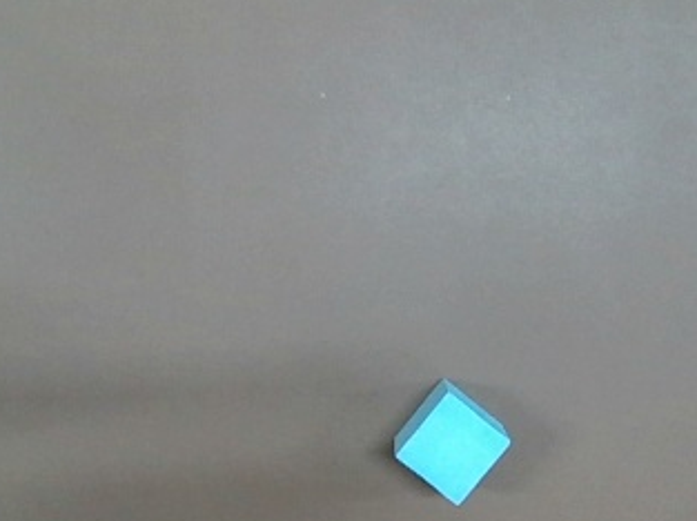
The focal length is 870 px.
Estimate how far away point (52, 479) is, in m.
0.675
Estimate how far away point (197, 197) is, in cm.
64.5
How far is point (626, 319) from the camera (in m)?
0.656
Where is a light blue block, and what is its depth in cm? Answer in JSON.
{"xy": [453, 441], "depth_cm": 61.0}
